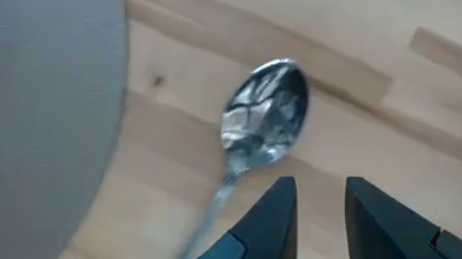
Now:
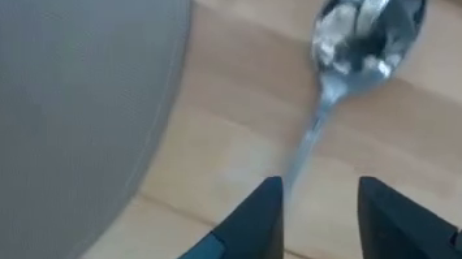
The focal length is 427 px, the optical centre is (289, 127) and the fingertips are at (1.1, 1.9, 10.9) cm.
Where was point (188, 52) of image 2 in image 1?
[120, 130]
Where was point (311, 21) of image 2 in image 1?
[220, 110]
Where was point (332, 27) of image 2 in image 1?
[236, 116]
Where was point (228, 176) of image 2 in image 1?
[149, 234]
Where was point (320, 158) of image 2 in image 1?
[227, 222]
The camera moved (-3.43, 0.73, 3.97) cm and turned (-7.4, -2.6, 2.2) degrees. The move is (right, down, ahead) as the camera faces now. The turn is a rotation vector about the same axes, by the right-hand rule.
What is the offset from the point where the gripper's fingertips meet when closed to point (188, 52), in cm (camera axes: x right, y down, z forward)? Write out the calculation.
Match in image 1: (120, 130)
Lens distortion: small
Without the rotation = (120, 130) rotated by (7.4, 2.6, -2.2) degrees = (140, 81)
Disparity in x = 140 − 188 = -48 px
Pixels from centre = 140 − 289 = -149 px
Depth = (focal length × move right − pixels from centre × move ahead) ÷ disparity = (427 × (-3.43) − (-149) × 3.97) ÷ (-48) = (-1464.61 − (-591.53)) ÷ (-48) = -873.08 ÷ (-48) = 18.2 cm
Right of the camera = (x − centre x) × depth ÷ focal length = (188 − 289) × 18.2 ÷ 427 = -4.3 cm
Down from the camera = (y − centre y) × depth ÷ focal length = (52 − 127) × 18.2 ÷ 427 = -3.2 cm
Offset = (right, down, depth) − fingertips = (-4.3, -3.2, 18.2) − (1.1, 1.9, 10.9) = (-5.4, -5.1, 7.3) cm
Between the fingers? no
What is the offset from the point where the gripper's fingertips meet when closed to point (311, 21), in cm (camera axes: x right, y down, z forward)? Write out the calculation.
Match in image 1: (220, 110)
Lens distortion: small
Without the rotation = (220, 110) rotated by (7.4, 2.6, -2.2) degrees = (237, 57)
Disparity in x = 237 − 311 = -74 px
Pixels from centre = 237 − 289 = -52 px
Depth = (focal length × move right − pixels from centre × move ahead) ÷ disparity = (427 × (-3.43) − (-52) × 3.97) ÷ (-74) = (-1464.61 − (-206.44)) ÷ (-74) = -1258.17 ÷ (-74) = 17.0 cm
Right of the camera = (x − centre x) × depth ÷ focal length = (311 − 289) × 17.0 ÷ 427 = 0.9 cm
Down from the camera = (y − centre y) × depth ÷ focal length = (21 − 127) × 17.0 ÷ 427 = -4.2 cm
Offset = (right, down, depth) − fingertips = (0.9, -4.2, 17.0) − (1.1, 1.9, 10.9) = (-0.2, -6.1, 6.1) cm
Between the fingers? no
